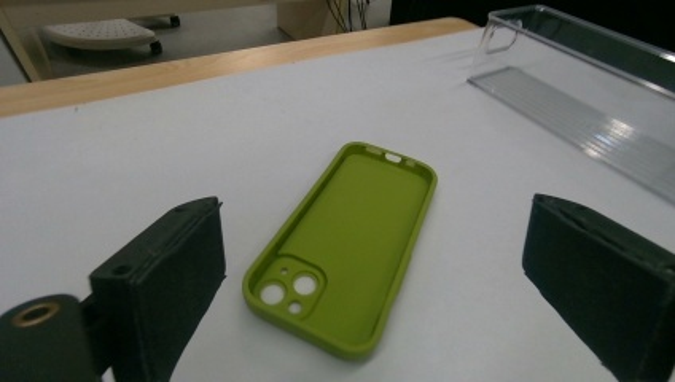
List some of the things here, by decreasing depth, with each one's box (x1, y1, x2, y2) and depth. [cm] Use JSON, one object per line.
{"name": "white office chair", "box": [43, 16, 180, 54], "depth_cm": 147.6}
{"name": "clear plastic container", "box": [468, 5, 675, 204], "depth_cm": 29.0}
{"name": "green phone case", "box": [242, 143, 436, 360], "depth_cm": 19.9}

